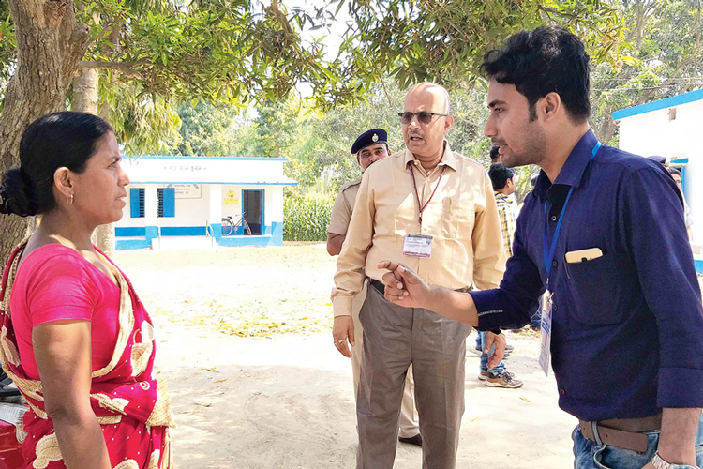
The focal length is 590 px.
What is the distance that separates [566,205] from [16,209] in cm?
172

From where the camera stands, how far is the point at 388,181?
3383 mm

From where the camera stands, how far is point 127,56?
553 cm

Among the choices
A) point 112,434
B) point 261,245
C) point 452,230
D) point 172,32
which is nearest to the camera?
point 112,434

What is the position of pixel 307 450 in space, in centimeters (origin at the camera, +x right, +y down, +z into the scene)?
(-32, 159, 431)

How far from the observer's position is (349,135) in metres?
30.3

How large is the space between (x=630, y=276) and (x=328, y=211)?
97.1 ft

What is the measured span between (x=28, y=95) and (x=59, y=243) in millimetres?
2290

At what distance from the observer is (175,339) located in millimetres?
7938

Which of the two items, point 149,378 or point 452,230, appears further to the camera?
point 452,230

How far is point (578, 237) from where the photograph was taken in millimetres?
1673

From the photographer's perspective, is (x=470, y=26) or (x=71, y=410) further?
(x=470, y=26)

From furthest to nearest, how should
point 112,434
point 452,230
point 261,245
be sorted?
1. point 261,245
2. point 452,230
3. point 112,434

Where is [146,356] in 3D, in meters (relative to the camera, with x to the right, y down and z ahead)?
(-0.68, 0.41, 1.94)

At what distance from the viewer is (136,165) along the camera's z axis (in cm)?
2527

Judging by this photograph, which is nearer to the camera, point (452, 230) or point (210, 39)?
point (452, 230)

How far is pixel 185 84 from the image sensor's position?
573 centimetres

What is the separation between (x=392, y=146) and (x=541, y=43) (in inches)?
1013

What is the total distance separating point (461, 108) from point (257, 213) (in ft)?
47.0

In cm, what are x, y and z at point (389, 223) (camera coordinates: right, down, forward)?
(21, -6, 330)

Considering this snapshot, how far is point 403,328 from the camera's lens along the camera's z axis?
3.20 meters

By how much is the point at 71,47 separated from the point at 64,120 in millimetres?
2404

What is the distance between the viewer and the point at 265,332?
8406mm
